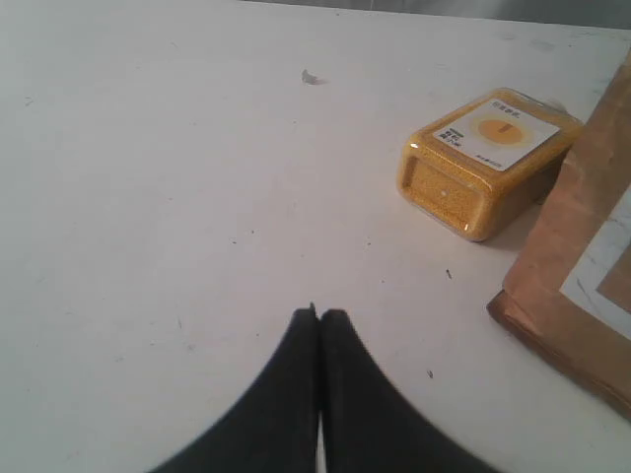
Prompt: In image terms, is the yellow-grain bottle @ (x=483, y=157) left of the end effector? True or false?
Response: False.

Prompt: What is the depth gap between the gripper fingertips and the yellow-grain bottle @ (x=483, y=157), along the approach direction only? Answer in a sentence.
Response: I'd say 22.5 centimetres.

